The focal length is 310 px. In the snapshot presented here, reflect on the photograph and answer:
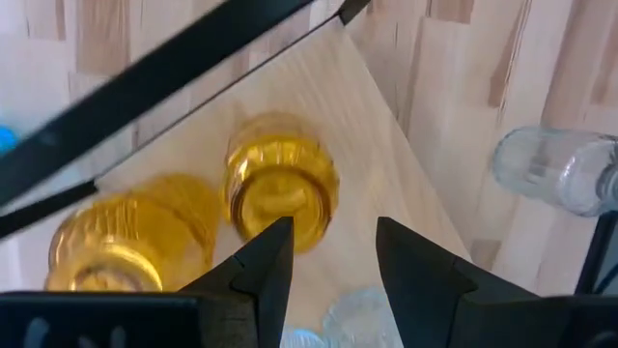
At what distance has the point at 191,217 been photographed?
0.519ft

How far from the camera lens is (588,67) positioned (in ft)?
0.914

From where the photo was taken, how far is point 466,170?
28.8 cm

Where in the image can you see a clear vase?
(559,169)

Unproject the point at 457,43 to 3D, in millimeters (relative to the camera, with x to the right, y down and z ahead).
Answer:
(122, -112, 260)

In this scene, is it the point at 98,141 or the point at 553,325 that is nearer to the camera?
the point at 553,325

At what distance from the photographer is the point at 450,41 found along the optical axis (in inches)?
10.19

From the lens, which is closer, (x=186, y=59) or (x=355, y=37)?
(x=186, y=59)

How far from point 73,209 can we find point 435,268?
0.945 ft

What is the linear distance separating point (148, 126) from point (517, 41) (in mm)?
316

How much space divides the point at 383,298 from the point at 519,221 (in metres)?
0.166

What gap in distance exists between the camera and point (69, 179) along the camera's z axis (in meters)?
0.248

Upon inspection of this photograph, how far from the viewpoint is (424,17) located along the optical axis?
9.92 inches

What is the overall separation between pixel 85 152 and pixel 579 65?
0.370m

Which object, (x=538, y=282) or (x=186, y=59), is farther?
(x=538, y=282)

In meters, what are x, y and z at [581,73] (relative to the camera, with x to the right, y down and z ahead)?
(0.245, -0.093, 0.279)

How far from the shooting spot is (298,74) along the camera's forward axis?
0.208m

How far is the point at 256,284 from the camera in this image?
0.200 ft
